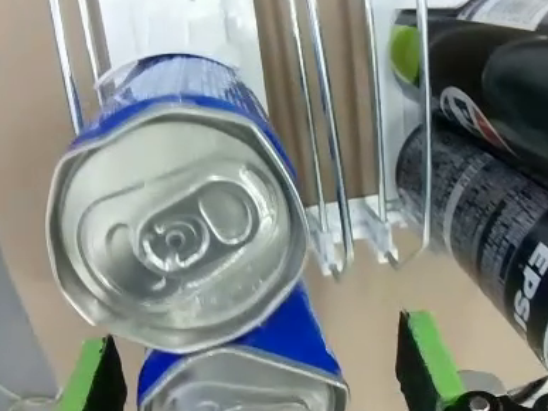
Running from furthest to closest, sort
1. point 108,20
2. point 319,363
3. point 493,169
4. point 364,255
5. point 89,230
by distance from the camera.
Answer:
point 364,255
point 108,20
point 493,169
point 319,363
point 89,230

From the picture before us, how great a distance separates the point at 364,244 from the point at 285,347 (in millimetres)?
161

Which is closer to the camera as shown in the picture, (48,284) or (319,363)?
(319,363)

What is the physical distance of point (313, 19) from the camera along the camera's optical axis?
21.5 centimetres

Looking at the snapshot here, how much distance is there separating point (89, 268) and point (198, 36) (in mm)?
143

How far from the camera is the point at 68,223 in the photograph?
9.1 cm

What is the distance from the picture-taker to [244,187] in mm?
93

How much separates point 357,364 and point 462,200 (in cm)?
15.7

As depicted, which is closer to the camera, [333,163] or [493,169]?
[493,169]

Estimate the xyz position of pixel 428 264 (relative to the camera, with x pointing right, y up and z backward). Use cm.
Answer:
(8.7, -3.3, -28.0)

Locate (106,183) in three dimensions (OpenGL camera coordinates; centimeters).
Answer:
(-3.0, 0.4, -9.0)

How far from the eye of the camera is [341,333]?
0.951 feet

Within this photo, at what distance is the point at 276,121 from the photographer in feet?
0.757

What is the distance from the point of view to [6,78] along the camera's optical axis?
8.12 inches

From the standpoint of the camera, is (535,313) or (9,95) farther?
(9,95)

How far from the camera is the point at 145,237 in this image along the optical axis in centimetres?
9.2

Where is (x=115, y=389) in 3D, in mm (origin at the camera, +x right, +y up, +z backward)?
(-42, -51, -130)

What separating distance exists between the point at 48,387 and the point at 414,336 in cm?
147.2

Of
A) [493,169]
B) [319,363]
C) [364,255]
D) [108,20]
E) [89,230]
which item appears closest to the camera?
[89,230]

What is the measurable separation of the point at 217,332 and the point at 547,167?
0.327 feet

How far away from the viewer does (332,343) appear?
292 millimetres

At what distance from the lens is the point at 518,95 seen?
0.127 m
